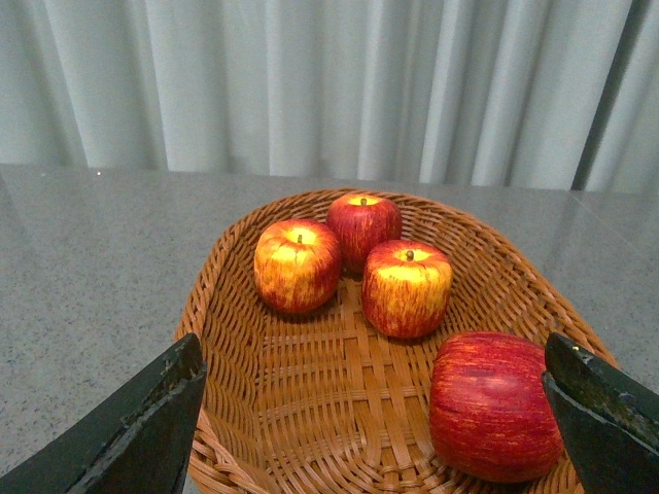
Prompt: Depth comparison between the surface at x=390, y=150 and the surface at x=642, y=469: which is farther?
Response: the surface at x=390, y=150

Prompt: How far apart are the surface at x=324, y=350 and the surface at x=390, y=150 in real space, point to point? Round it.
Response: 43 centimeters

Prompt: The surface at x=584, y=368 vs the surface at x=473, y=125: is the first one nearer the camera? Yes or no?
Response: yes

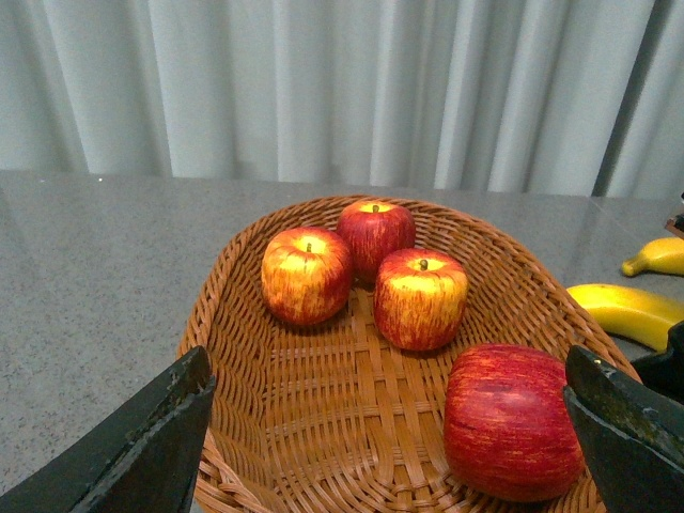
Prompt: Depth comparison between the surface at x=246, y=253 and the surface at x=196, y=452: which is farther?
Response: the surface at x=246, y=253

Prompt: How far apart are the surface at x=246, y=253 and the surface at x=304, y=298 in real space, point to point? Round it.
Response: 7 centimeters

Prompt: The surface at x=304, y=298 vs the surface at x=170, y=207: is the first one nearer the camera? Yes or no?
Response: yes

